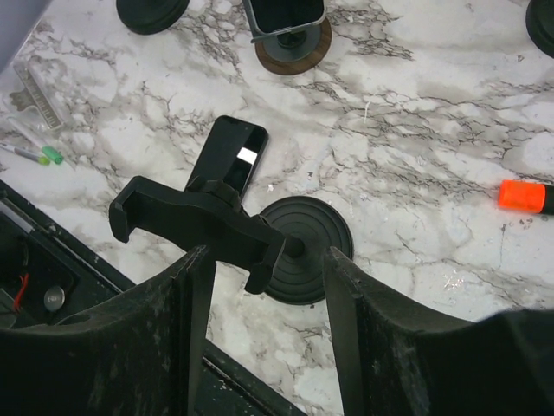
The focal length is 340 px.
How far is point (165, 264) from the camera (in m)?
0.39
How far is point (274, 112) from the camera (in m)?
0.40
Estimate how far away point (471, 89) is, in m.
0.35
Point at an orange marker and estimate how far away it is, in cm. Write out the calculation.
Pixel: (523, 196)
Edges: (524, 211), (528, 181)
Apparent size = √((528 − 524)² + (211 − 181)²) = 30 px
Physical size ≈ 2.8 cm
Distance from the camera = focal length × physical size ÷ apparent size = 340 × 2.8 ÷ 30 = 31.7 cm
